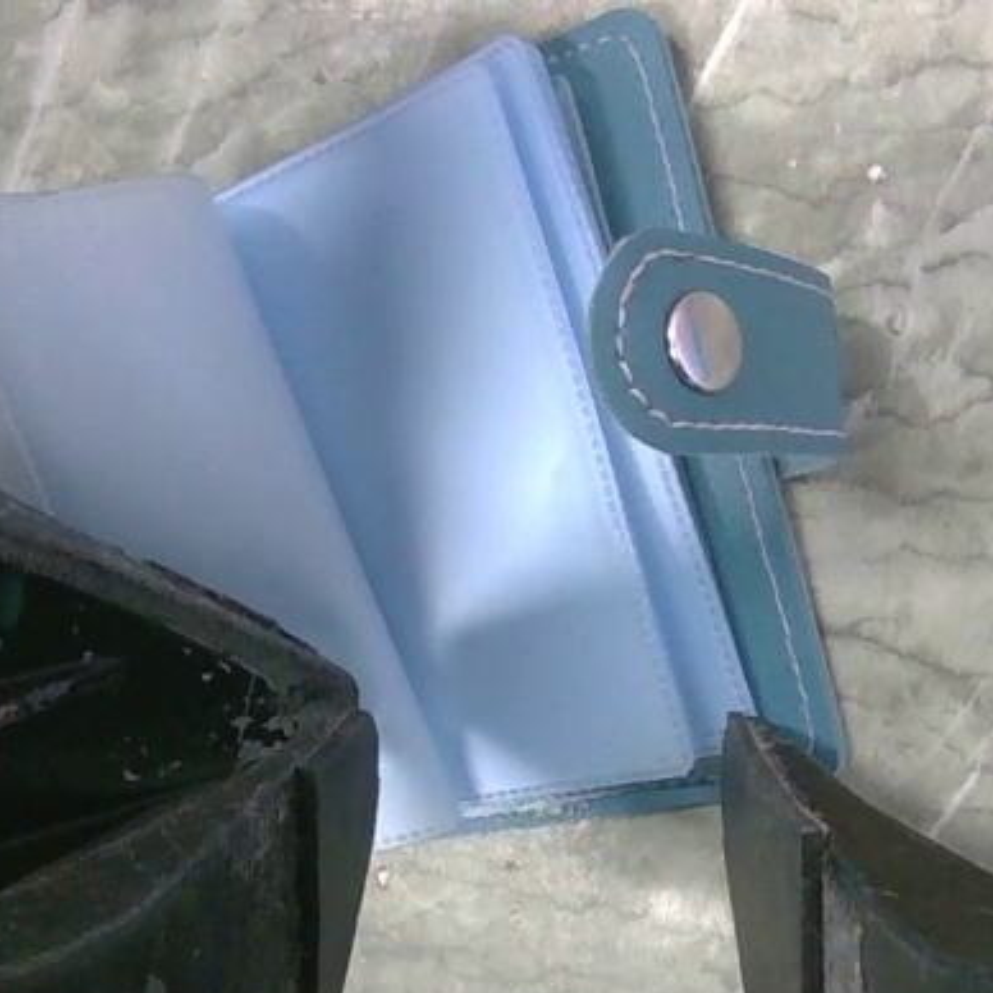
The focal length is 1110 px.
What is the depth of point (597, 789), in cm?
15.8
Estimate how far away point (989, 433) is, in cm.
13.7
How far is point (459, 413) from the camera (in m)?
0.151
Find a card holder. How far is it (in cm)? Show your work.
Position in the image: (318, 377)
Opposite edges: (288, 160), (458, 830)
Size in the image = sqrt((458 - 288)**2 + (830 - 160)**2) = 691 px
Actual size ~ 9.9 cm
Depth = focal length * actual size / size in the image = 1110 * 9.9 / 691 = 15.9 cm
